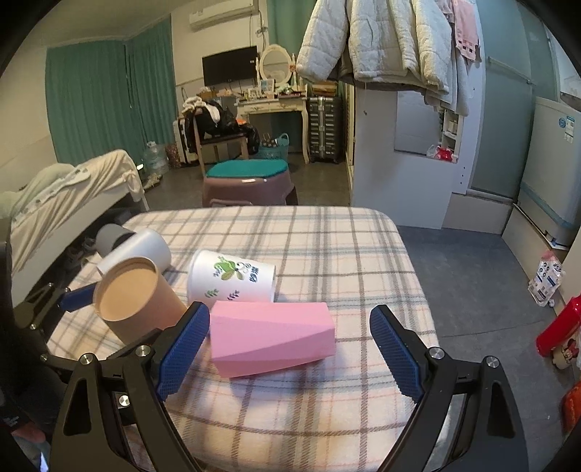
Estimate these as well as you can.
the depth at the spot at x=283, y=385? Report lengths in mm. Roughly 168 millimeters.
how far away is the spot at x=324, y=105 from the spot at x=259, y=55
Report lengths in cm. Roughly 108.0 centimeters.
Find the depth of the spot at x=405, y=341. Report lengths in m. Roughly 0.076 meters.
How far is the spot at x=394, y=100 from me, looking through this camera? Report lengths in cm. Roughly 81.9 centimeters.
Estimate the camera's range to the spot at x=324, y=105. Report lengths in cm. Roughly 183.0 centimeters.
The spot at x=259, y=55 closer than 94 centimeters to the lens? Nope.
